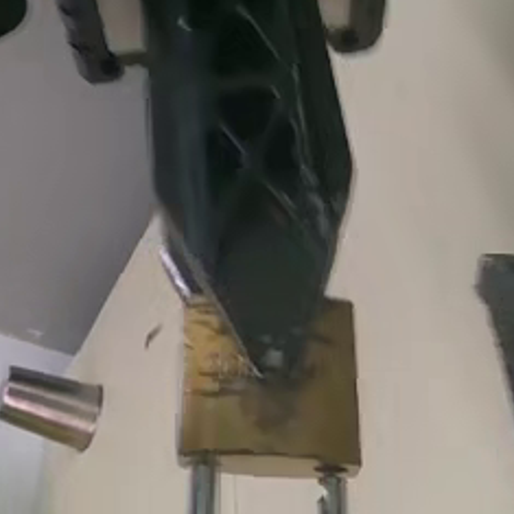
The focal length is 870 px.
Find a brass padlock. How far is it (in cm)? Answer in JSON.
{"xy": [243, 423], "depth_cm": 11.2}
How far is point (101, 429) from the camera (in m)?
0.66
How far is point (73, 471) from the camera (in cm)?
69.0
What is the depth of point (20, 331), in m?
0.88
